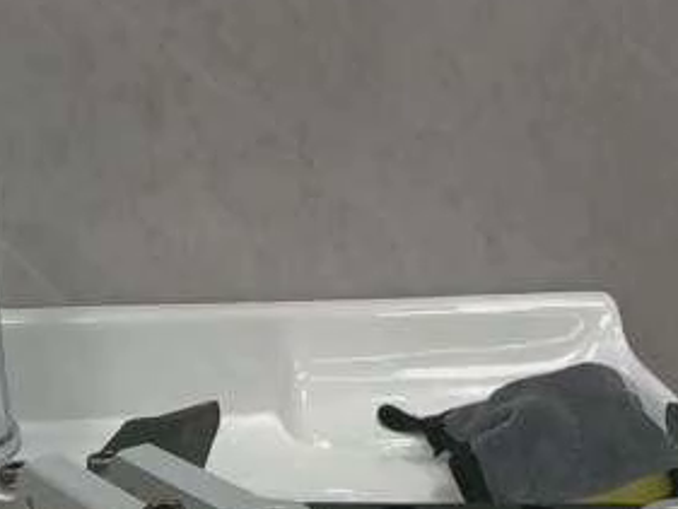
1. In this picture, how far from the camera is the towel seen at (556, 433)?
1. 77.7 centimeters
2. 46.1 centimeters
2. 46.1 centimeters
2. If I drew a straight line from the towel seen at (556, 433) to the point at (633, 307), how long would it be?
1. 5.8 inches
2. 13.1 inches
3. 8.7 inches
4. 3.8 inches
3. 8.7 inches
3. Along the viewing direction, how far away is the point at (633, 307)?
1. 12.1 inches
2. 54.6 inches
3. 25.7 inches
3. 25.7 inches
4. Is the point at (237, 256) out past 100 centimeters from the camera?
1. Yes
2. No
2. No
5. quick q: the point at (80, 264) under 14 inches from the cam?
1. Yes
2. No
2. No
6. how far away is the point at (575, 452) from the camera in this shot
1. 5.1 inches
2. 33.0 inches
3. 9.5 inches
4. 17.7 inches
4. 17.7 inches
